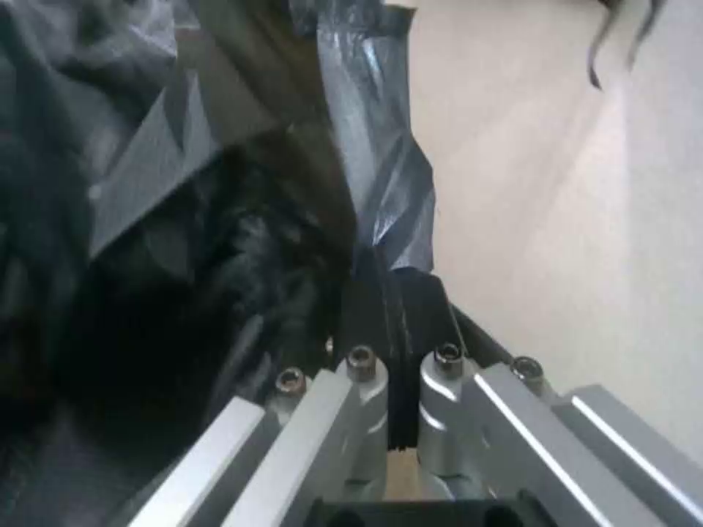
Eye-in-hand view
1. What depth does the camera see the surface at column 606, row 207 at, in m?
0.362 m
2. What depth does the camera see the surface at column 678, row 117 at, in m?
0.293 m
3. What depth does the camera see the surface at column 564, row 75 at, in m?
0.334 m
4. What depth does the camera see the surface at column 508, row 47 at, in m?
0.356 m
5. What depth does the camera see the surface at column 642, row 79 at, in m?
0.297 m
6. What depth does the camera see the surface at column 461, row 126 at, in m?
0.434 m
